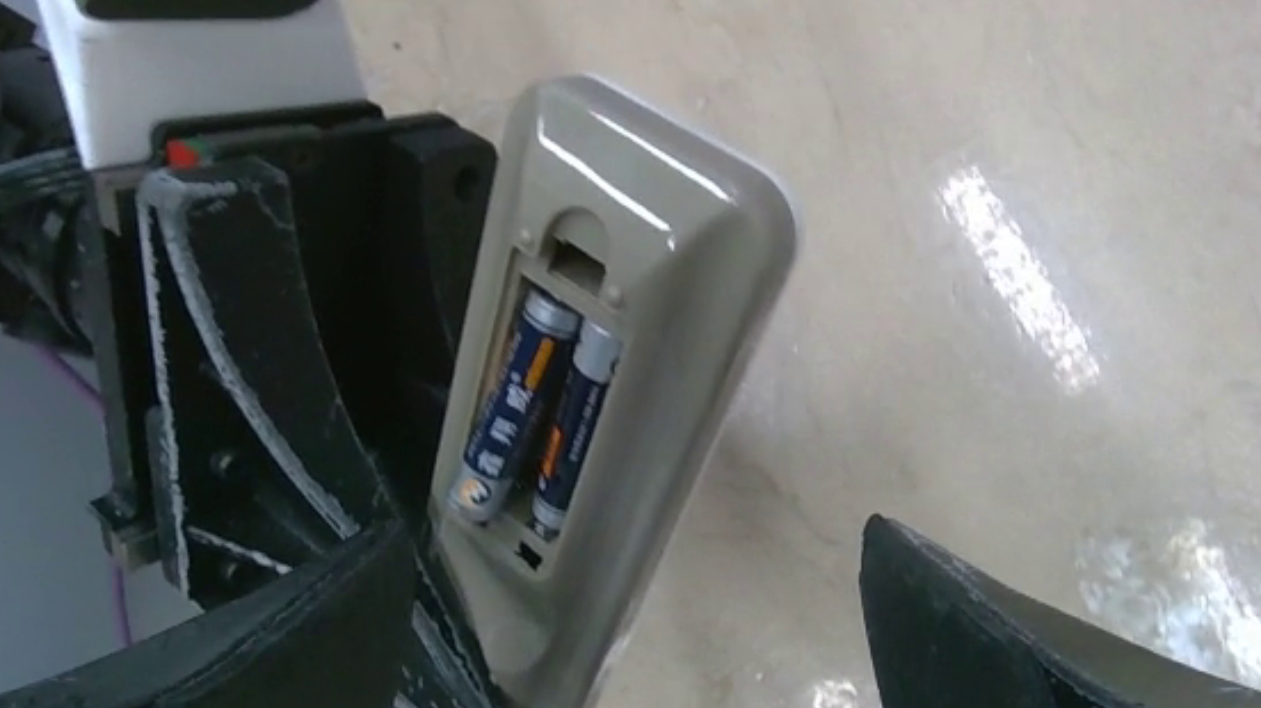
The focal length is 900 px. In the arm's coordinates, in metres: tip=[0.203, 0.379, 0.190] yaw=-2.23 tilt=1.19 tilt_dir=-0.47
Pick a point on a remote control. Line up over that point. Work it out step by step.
Remote control: at (624, 325)
Spot straight below the gripper: (633, 537)
Gap right in the picture ≈ 0.011 m
Gap up in the picture ≈ 0.026 m
Picture right, in the arm's axes = (cos(yaw), sin(yaw)) = (cos(-2.23), sin(-2.23)) = (-0.612, -0.790)
Picture up, in the arm's axes = (-sin(yaw), cos(yaw)) = (0.790, -0.612)
Move = gap right × picture right + gap up × picture up = 0.011 × (-0.612, -0.790) + 0.026 × (0.790, -0.612) = (0.014, -0.025) m
New position = tip + move = (0.203, 0.379) + (0.014, -0.025) = (0.217, 0.354) m
Length of the move = √(0.014² + (-0.025)²) = 0.029 m
Already lined up (within 0.02 m)? 0.029 ≥ 0.02, so no
